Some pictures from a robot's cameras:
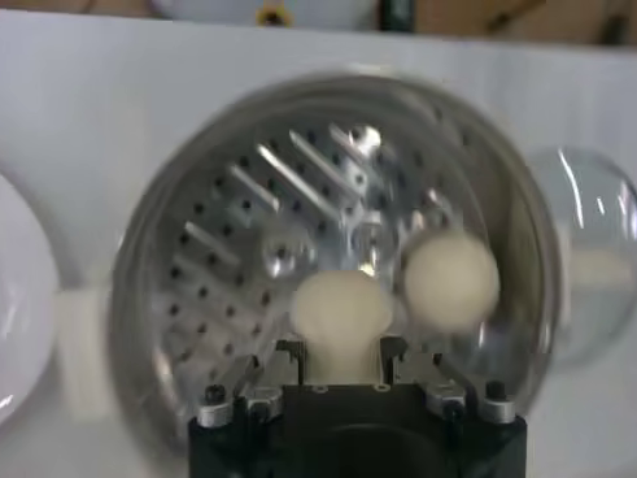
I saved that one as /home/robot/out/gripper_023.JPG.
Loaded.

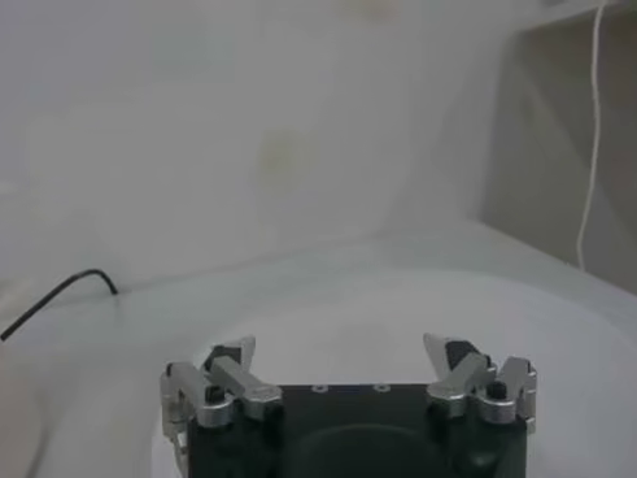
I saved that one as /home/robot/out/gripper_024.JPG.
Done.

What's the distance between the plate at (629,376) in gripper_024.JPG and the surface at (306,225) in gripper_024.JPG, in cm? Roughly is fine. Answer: 42 centimeters.
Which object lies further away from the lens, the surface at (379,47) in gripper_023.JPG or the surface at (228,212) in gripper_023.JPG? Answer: The surface at (379,47) in gripper_023.JPG.
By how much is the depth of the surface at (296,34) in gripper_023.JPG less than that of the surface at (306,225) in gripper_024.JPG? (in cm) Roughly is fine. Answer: 15 centimeters.
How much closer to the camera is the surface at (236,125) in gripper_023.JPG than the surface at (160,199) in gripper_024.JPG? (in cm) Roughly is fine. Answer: 28 centimeters.
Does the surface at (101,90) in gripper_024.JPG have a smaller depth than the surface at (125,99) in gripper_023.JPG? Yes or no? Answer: No.
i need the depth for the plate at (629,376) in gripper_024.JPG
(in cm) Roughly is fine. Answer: 24 centimeters.
